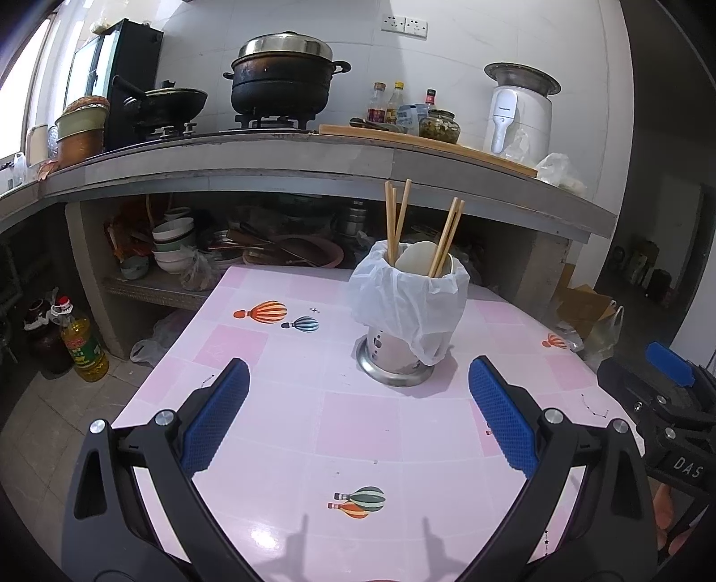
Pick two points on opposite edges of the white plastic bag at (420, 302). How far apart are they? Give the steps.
True size ~ 13.8 cm
Edge pixels: (352, 274), (459, 319)
Size in pixels = sqrt((459 - 352)**2 + (319 - 274)**2) = 116 px
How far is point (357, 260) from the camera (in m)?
0.77
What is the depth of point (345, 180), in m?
0.48
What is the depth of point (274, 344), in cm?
40.0
